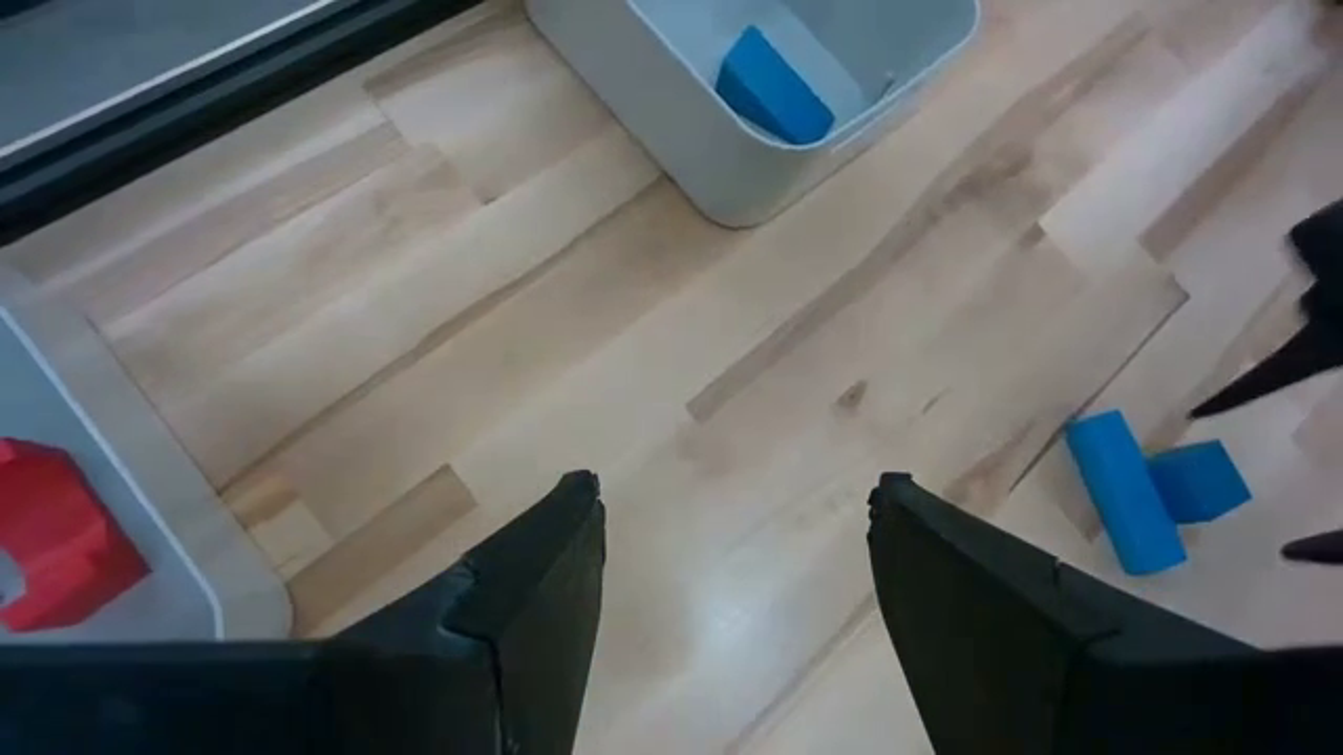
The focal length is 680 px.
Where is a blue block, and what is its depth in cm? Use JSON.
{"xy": [1106, 454], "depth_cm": 32.2}
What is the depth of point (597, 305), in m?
0.315
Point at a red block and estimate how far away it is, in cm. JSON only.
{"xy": [68, 546], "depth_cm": 24.0}
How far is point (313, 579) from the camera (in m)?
0.265
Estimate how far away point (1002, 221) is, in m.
0.367
